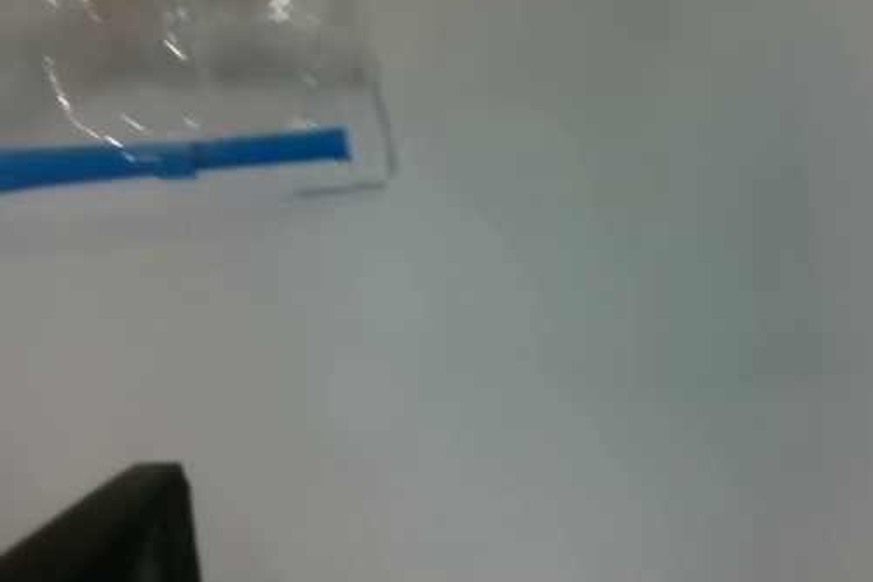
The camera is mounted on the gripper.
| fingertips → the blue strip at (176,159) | 254 millimeters. |
